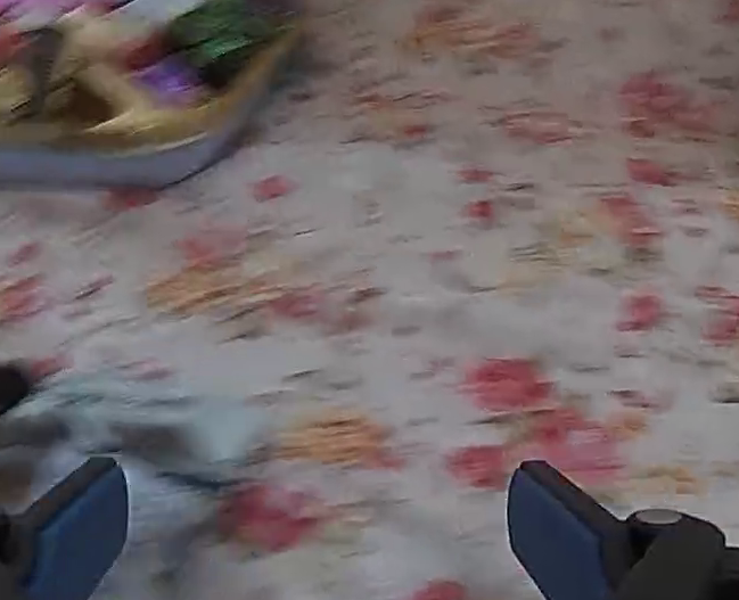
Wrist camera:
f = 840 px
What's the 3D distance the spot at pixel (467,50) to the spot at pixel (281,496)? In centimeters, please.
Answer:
They're about 30.4 cm apart.
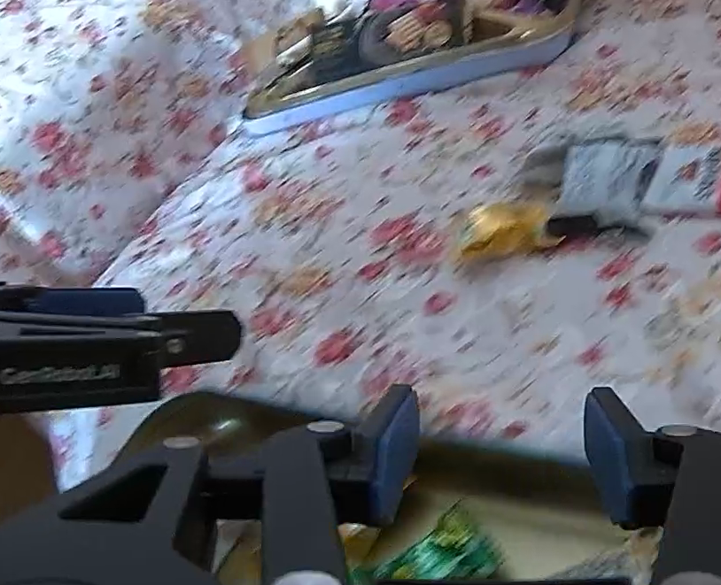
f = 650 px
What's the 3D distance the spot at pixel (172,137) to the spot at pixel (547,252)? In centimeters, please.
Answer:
They're about 43.9 cm apart.
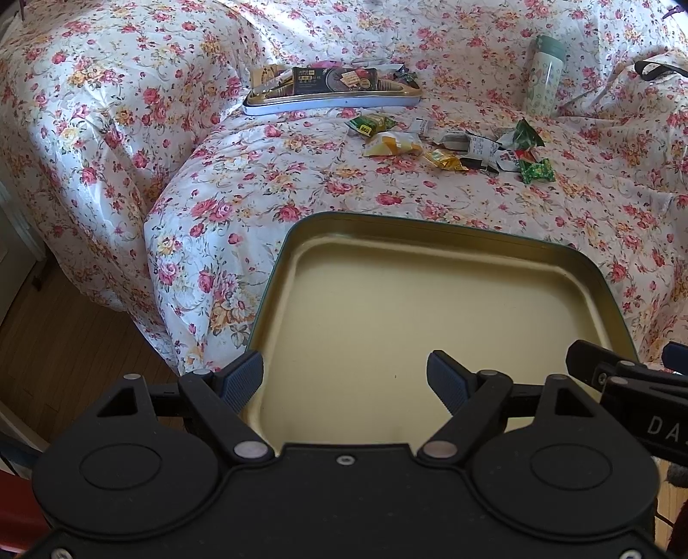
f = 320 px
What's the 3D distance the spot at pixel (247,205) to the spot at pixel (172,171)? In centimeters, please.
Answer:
They're about 21.0 cm apart.
